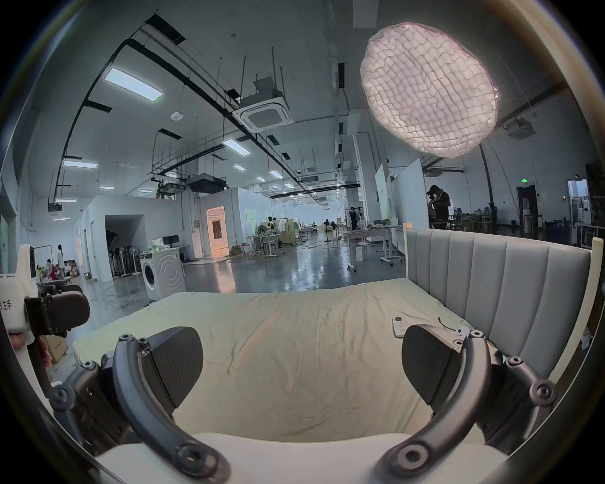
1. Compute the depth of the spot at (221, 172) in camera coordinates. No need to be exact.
about 7.1 m
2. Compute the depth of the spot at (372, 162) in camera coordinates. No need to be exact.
about 5.6 m
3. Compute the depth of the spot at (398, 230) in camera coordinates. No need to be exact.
about 3.9 m
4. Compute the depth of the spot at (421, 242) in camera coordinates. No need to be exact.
about 0.9 m
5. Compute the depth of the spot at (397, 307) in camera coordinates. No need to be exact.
about 0.8 m
